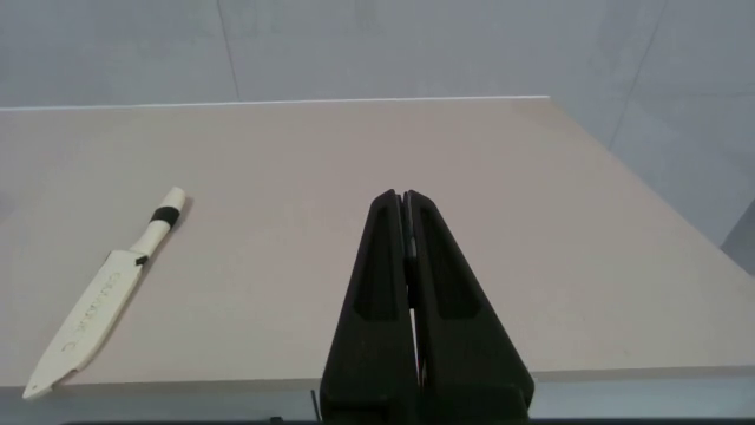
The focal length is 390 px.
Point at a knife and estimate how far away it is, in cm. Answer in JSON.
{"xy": [106, 289], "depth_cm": 38.1}
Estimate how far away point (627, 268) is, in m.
0.410
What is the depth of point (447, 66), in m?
0.760
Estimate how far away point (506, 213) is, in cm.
47.4
